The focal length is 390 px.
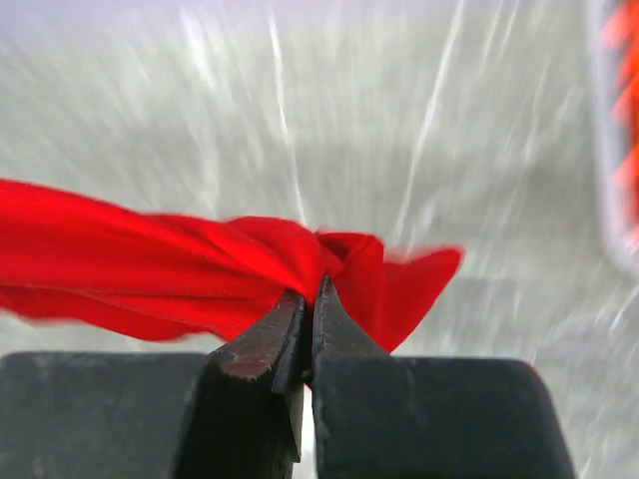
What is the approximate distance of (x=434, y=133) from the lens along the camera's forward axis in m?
0.45

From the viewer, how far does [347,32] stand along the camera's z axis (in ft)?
1.60

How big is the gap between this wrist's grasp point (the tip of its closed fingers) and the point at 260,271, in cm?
2.2

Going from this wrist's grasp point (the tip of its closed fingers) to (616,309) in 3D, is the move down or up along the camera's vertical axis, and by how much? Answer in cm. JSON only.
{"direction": "down", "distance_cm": 5.4}

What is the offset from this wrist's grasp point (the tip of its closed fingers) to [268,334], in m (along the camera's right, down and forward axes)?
(-0.008, 0.004, -0.060)

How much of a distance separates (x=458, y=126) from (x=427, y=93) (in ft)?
0.18

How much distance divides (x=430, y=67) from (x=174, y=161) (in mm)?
338

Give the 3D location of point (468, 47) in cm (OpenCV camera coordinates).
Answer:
(16.7, -22.5, 45.9)

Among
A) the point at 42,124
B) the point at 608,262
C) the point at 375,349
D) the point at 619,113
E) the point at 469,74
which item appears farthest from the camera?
the point at 42,124

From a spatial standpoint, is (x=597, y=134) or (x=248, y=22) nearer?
(x=597, y=134)

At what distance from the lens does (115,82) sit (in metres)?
0.53

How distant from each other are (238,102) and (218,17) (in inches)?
5.13

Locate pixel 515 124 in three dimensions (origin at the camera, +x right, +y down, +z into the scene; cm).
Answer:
(21.1, -12.7, 43.7)

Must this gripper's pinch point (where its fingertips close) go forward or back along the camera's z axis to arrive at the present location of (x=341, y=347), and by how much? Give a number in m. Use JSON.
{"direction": "back", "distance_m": 0.068}

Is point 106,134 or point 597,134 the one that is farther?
point 106,134

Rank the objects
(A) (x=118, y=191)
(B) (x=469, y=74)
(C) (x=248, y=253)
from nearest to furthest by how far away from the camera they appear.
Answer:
1. (C) (x=248, y=253)
2. (B) (x=469, y=74)
3. (A) (x=118, y=191)

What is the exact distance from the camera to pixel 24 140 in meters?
0.55

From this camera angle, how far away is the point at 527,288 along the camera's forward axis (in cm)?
40.9

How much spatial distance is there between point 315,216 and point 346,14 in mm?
262

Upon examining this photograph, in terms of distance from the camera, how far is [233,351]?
7.9 cm

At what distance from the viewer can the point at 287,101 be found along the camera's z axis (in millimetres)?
487

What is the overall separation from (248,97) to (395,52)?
0.19 metres

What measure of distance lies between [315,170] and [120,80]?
309 millimetres

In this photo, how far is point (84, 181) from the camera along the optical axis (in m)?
0.52

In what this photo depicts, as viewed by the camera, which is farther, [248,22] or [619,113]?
[248,22]

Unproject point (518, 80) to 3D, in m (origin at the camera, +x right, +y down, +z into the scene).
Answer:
(0.218, -0.180, 0.444)

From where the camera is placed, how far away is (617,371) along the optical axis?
15.10 inches
